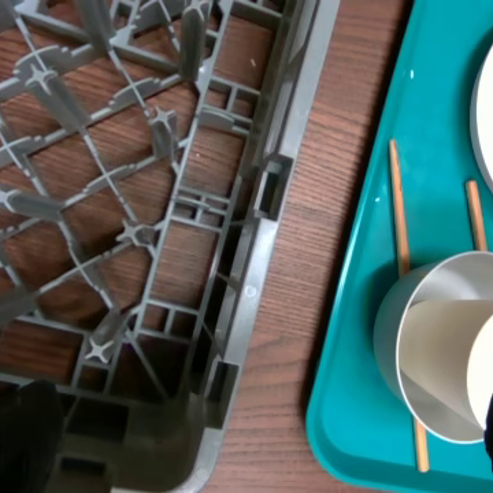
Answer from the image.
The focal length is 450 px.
how far sideways is the wooden chopstick seen at (422, 458) from the tool tip Right: 10.6 cm
how far left-right is the dish rack seen at (148, 349) relative to the hand Left: 7.9 cm
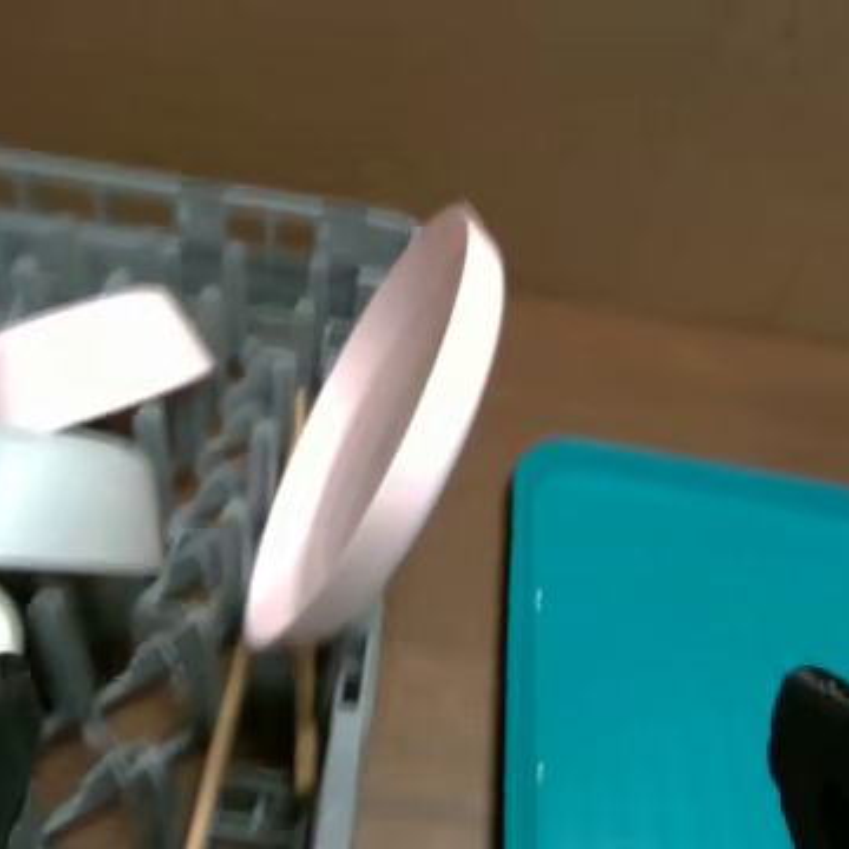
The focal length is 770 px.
how far sideways is the white plate seen at (369, 413) from the tool tip Left: 2.0 cm
